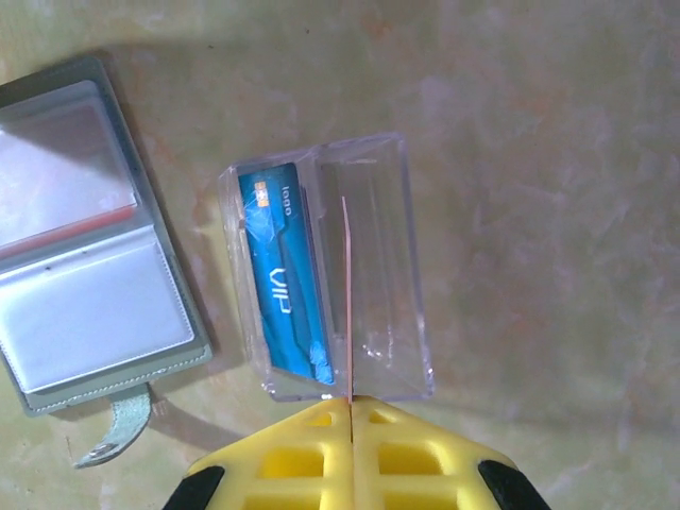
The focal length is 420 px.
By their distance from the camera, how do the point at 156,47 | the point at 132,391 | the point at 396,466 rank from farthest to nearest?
the point at 132,391 → the point at 156,47 → the point at 396,466

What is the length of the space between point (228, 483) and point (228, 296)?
165 mm

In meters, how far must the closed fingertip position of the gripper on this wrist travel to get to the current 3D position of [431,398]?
0.151

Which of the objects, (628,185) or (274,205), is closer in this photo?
(274,205)

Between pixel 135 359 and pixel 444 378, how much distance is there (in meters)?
0.165

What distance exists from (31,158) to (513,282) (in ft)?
0.819

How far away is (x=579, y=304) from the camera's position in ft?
0.742

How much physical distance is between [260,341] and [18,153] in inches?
5.81

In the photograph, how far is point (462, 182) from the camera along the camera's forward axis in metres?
0.214

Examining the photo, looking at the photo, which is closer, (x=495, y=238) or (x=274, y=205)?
(x=274, y=205)

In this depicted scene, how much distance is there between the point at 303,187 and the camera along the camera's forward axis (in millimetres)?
163

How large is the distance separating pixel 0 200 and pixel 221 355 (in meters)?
0.130

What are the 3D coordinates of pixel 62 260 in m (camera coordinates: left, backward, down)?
(0.139, -0.202, 0.003)

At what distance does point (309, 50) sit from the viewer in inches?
7.98

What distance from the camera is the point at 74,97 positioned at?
0.636 feet

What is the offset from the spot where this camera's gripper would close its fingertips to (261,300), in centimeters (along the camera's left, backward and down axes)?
(3.9, -9.9, -1.6)

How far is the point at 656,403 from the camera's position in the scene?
0.236 m

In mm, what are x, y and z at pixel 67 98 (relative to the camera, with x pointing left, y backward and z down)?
(131, -194, -75)

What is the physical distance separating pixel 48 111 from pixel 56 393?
0.142 metres

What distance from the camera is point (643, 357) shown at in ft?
0.761

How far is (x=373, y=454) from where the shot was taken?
0.066m

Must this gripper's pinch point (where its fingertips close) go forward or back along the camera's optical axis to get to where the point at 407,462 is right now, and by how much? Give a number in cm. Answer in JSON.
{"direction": "back", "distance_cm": 2.1}

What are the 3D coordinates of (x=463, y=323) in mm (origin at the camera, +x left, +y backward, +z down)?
(-66, -225, 37)

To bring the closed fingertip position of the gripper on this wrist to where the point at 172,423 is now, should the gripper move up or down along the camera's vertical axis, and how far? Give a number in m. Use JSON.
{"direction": "down", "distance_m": 0.056}

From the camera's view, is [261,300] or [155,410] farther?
[155,410]

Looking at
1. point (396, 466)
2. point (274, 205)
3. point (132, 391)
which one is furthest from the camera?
point (132, 391)

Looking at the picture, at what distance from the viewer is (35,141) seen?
0.194m
